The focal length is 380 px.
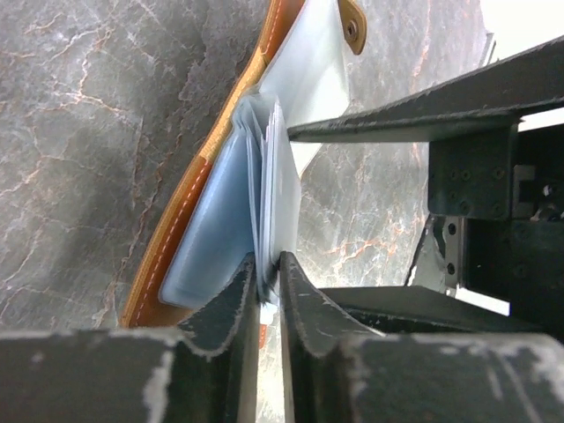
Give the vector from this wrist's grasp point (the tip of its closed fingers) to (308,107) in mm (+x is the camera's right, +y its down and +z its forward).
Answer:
(17, -66, 24)

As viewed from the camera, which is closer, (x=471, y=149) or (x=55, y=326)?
(x=55, y=326)

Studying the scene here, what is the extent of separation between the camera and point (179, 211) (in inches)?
4.53

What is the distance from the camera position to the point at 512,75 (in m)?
0.127

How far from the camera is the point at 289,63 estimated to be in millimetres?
144

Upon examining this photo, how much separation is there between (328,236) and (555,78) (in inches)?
5.96

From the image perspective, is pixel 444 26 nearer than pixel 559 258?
No

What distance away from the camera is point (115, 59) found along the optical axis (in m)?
0.140

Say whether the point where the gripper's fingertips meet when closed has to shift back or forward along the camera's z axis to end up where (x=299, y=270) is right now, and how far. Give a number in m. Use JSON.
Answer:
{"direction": "back", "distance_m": 0.029}

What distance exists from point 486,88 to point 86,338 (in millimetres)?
143

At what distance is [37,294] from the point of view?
0.121 metres

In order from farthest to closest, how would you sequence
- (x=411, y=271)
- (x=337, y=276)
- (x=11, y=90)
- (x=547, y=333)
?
(x=411, y=271) > (x=337, y=276) > (x=547, y=333) > (x=11, y=90)

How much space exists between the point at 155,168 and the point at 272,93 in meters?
0.056

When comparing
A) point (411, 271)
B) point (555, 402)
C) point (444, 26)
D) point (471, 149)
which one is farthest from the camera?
point (444, 26)

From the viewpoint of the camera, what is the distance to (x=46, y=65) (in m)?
0.122

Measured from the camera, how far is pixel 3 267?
4.47 inches

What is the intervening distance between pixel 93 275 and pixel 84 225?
0.018 metres

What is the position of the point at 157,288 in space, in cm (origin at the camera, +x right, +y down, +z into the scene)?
(-3.7, 2.3, 11.3)

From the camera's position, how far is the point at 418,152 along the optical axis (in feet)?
1.190

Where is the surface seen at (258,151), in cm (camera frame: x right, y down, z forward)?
(-0.8, -2.0, 12.3)

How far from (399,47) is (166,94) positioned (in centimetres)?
24.8

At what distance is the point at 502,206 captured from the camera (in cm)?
15.5

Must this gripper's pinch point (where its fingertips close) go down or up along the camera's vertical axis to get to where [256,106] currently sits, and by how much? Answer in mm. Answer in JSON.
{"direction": "up", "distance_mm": 55}

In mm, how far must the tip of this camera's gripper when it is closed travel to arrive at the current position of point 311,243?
87

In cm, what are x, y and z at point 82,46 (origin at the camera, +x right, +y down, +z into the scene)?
(-7.0, -5.8, 13.1)

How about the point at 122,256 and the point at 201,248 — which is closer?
the point at 201,248

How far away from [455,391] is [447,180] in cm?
16.8
